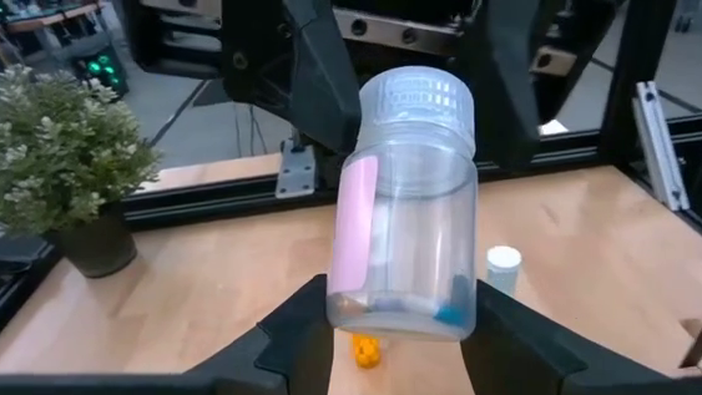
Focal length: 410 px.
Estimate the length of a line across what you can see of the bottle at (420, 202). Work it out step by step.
Real span ≈ 3.1 cm
Edge pixels: (338, 197), (475, 206)
Apparent span = √((475 - 338)² + (206 - 197)²) = 137 px
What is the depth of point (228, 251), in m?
0.482
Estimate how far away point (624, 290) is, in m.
0.358
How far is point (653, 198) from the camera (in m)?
0.459
